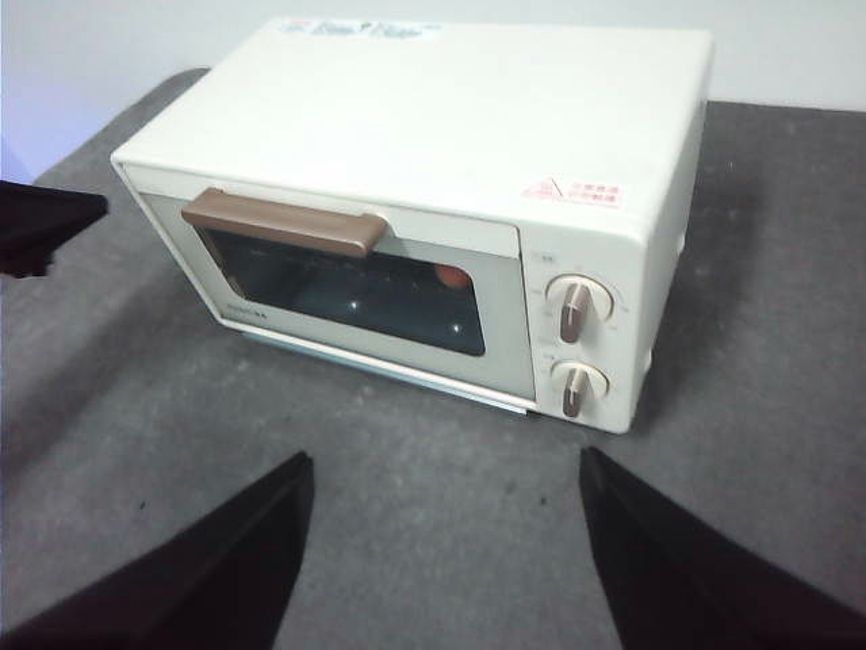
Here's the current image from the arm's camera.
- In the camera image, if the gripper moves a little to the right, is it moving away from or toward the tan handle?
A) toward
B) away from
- B)
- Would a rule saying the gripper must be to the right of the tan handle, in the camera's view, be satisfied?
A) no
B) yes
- B)
